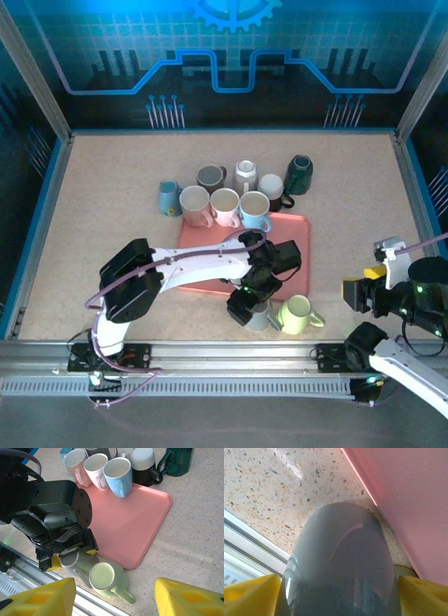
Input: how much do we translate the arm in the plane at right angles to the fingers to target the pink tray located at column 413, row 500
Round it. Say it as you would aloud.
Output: six centimetres to the right, then five centimetres up
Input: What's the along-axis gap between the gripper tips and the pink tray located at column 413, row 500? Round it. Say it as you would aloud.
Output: four centimetres
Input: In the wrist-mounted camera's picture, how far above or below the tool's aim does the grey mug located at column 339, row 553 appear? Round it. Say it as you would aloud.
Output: three centimetres up
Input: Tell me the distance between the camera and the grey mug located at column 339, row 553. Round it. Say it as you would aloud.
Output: eight centimetres
